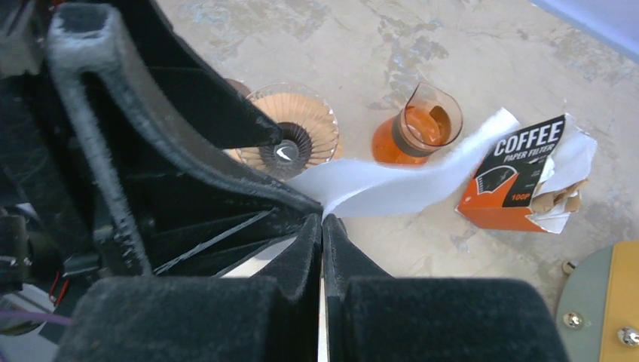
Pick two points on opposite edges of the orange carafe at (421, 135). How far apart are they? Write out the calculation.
Real span ≈ 6.0 cm
Edges: (399, 114), (436, 150)
Span in pixels = √((436 - 399)² + (150 - 114)²) = 52 px
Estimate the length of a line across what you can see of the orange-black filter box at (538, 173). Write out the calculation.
Real span ≈ 15.8 cm
Edges: (496, 229), (574, 126)
Span in pixels = √((574 - 496)² + (229 - 126)²) = 129 px
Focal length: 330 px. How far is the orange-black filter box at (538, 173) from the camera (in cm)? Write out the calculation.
Depth = focal length × real span / span in pixels = 330 × 15.8 / 129 = 40.4 cm
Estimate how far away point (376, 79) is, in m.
0.525
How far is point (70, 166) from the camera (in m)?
0.095
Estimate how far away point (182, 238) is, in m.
0.119
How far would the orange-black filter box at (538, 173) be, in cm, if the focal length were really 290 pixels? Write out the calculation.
Depth = focal length × real span / span in pixels = 290 × 15.8 / 129 = 35.5 cm
